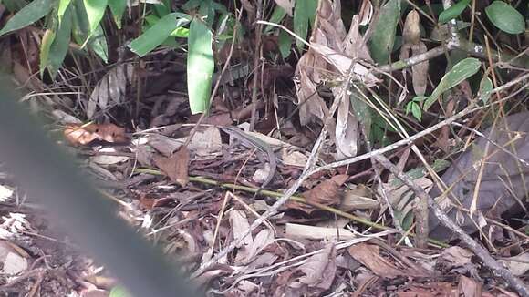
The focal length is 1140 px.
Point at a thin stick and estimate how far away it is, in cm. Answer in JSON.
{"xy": [279, 196], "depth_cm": 211.2}
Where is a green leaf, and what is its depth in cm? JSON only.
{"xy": [199, 66], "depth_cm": 203.2}
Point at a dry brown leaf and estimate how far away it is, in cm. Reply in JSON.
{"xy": [309, 89], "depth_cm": 212.0}
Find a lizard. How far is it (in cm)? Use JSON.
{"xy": [257, 146], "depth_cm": 221.6}
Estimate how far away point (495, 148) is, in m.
2.069
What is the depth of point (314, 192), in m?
2.080
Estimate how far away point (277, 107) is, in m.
2.303
